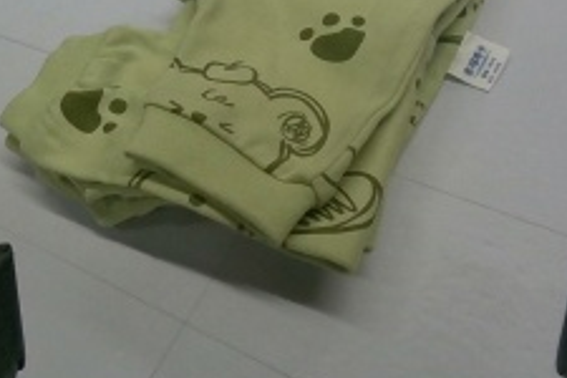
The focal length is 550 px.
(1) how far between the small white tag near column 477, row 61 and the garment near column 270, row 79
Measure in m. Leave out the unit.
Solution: 0.098
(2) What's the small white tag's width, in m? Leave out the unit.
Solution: 0.020
